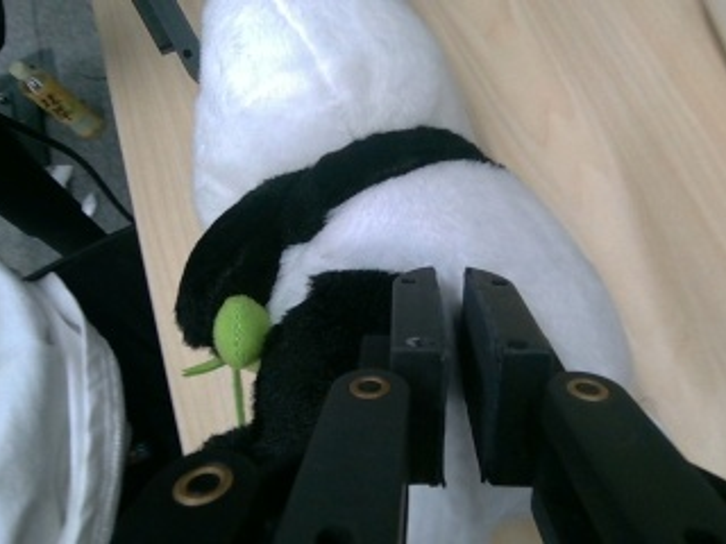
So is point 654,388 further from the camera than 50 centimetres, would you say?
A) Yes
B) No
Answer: B
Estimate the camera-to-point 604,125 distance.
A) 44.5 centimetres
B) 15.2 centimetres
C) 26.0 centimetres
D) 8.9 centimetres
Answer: C
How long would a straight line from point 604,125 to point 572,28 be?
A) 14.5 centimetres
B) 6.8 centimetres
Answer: B
